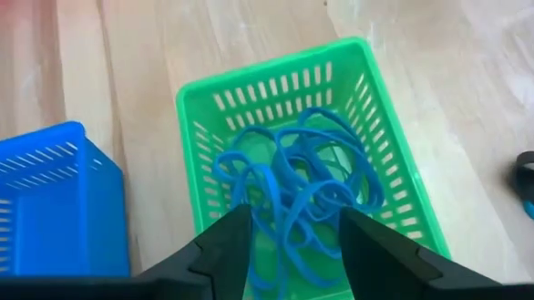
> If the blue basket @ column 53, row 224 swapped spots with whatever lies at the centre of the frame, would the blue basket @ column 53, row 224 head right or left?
right
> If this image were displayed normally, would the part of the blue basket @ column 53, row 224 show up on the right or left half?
left
